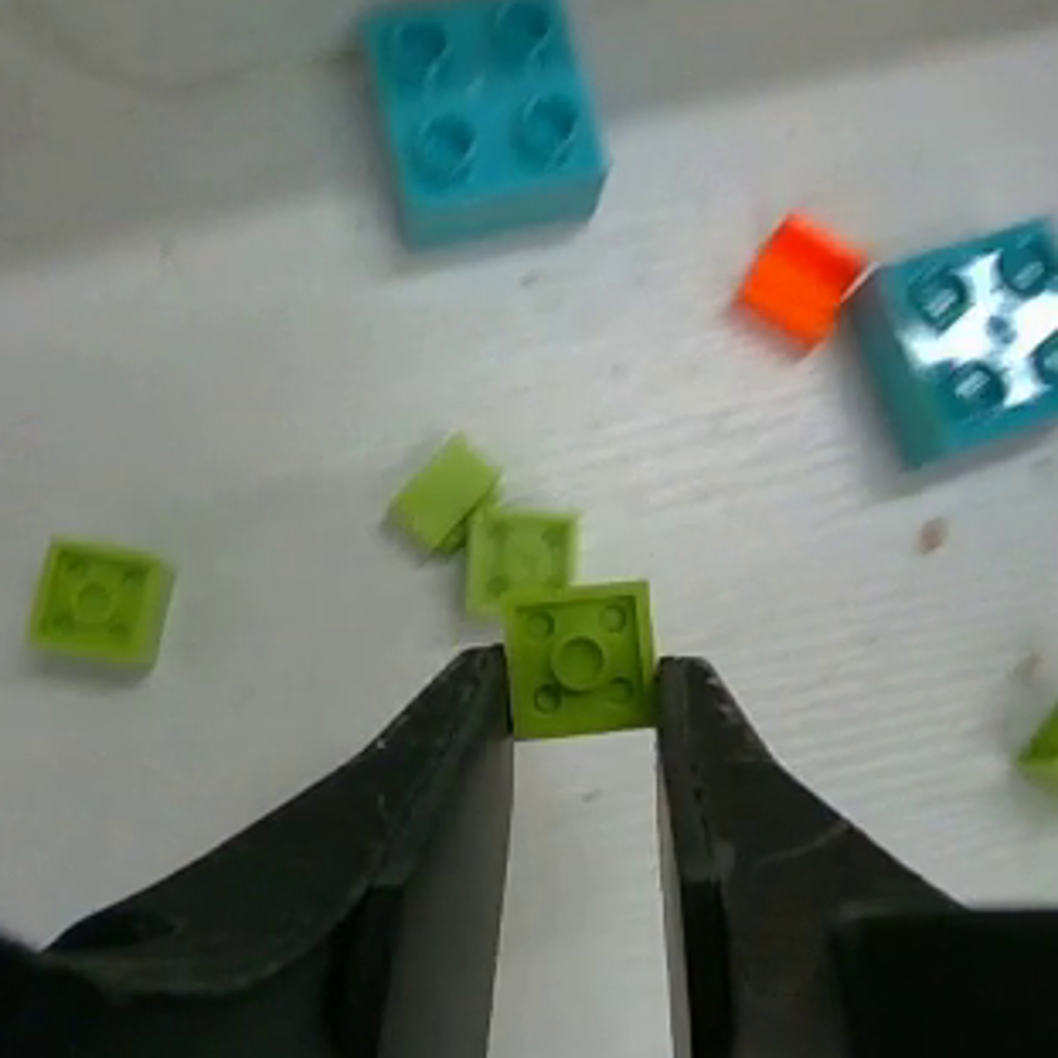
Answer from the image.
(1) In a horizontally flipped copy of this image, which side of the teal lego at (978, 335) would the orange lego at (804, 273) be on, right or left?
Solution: right
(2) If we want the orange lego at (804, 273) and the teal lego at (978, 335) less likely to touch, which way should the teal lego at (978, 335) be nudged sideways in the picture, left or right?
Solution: right
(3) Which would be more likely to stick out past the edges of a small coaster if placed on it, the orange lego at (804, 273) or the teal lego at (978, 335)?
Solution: the teal lego
